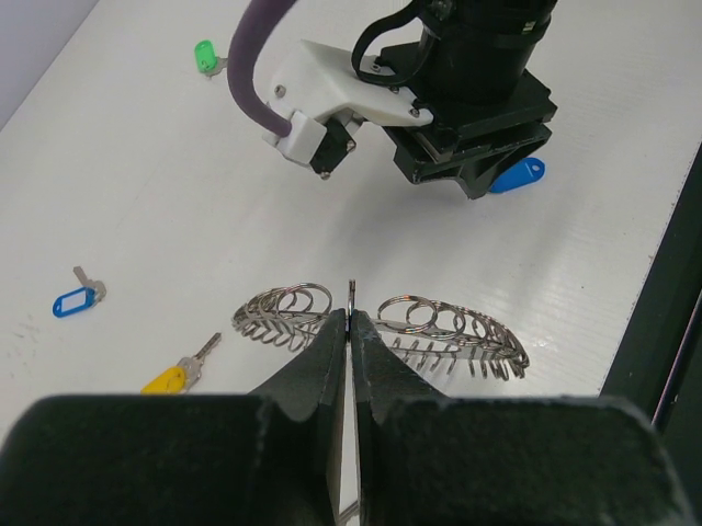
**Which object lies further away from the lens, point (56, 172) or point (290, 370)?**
Point (56, 172).

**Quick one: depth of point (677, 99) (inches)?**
13.1 inches.

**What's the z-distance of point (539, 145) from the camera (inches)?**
10.6 inches.

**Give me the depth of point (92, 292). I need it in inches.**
16.1 inches.

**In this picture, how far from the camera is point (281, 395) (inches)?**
3.0 inches.

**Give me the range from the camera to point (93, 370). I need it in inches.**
15.2 inches.

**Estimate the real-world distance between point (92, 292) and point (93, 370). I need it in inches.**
3.0 inches.

